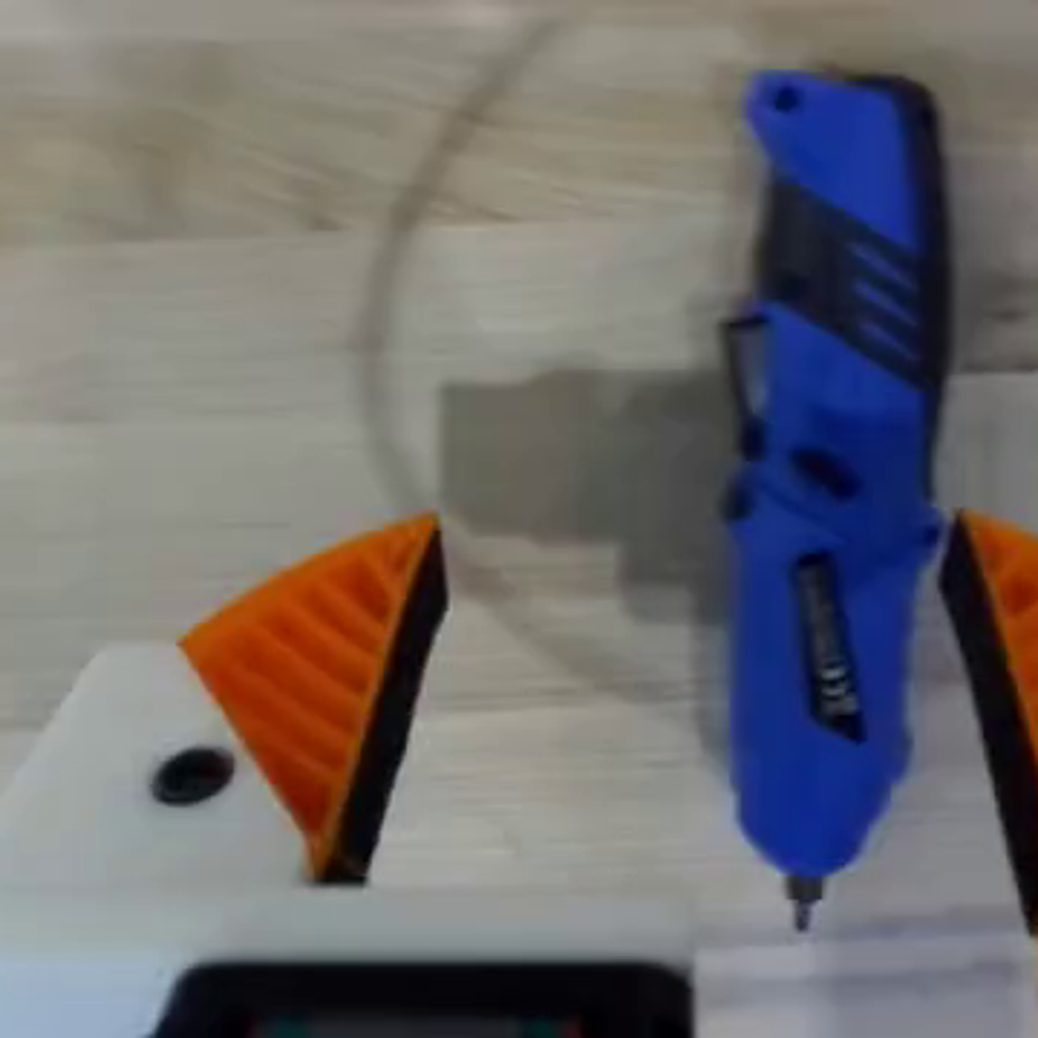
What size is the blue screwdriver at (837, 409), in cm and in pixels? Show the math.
Real size ≈ 19.6 cm
Endpoints: (837, 79), (837, 869)
Apparent size = 869 - 79 = 790 px
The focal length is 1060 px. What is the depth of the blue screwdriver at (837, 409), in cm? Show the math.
Distance from the camera = focal length · real size / apparent size = 1060 · 19.6 / 790 = 26.3 cm
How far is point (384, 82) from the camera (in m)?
0.261
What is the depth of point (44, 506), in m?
0.290
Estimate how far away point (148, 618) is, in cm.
30.0
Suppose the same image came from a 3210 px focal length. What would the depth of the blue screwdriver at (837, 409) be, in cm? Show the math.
Distance from the camera = focal length · real size / apparent size = 3210 · 19.6 / 790 = 79.6 cm
